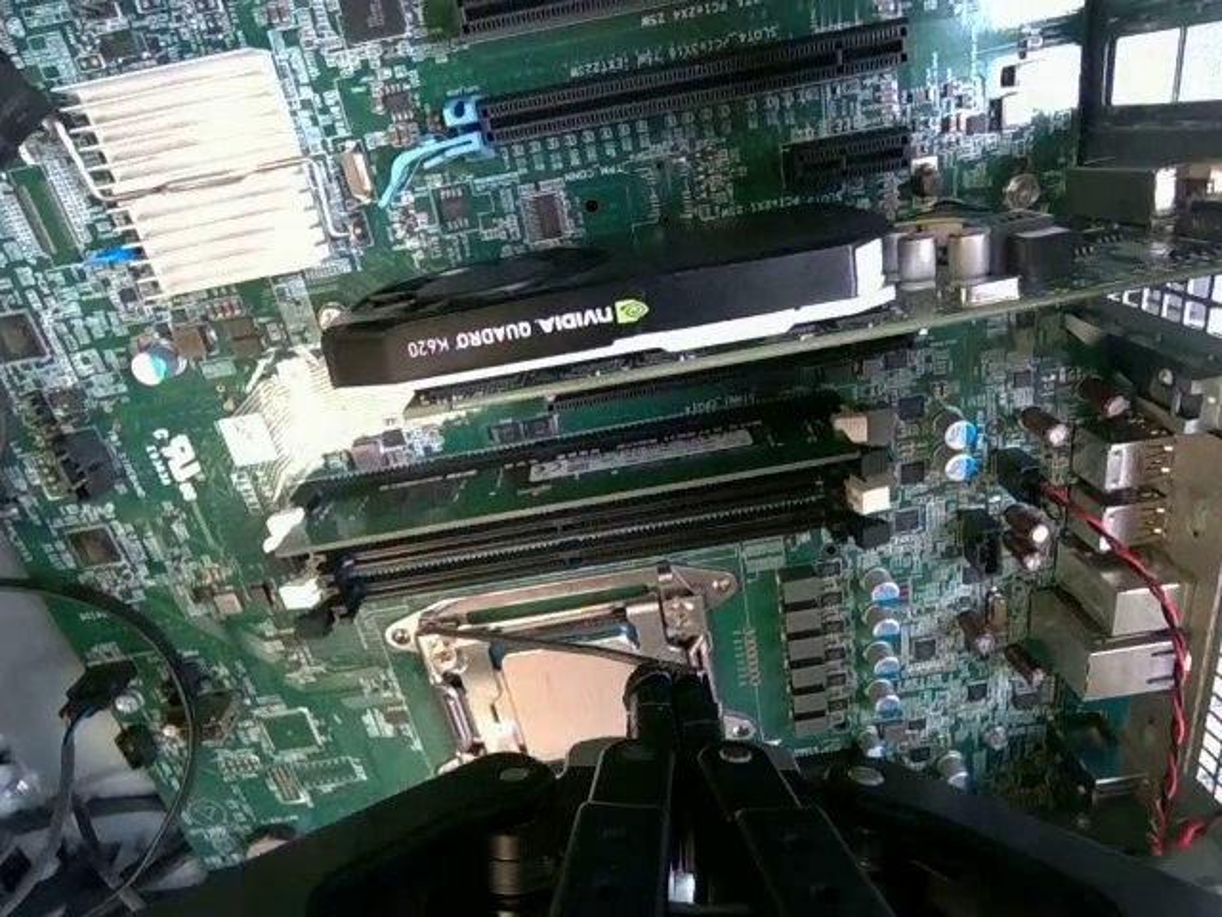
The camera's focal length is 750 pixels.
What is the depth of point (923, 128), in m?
0.17
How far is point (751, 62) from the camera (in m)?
0.15
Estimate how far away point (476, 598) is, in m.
0.21
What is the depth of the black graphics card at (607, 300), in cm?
11.4
